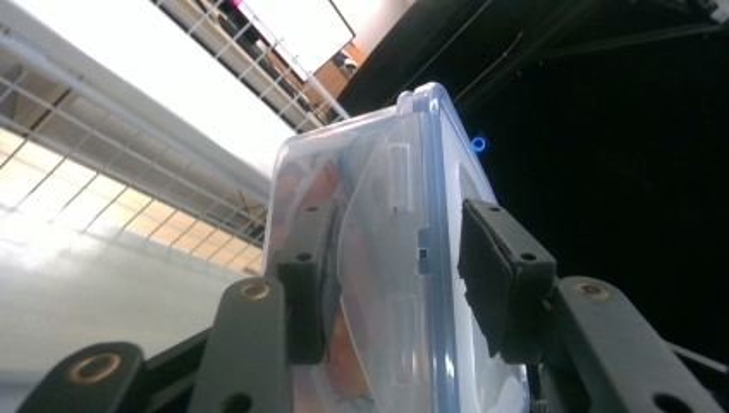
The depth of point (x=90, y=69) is 5 inches.
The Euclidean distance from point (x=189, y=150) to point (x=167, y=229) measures 11 inches.
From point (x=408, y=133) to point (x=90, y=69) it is 5 inches.
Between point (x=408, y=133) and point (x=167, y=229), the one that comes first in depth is point (x=408, y=133).
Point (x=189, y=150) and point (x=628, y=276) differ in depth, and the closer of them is point (x=189, y=150).
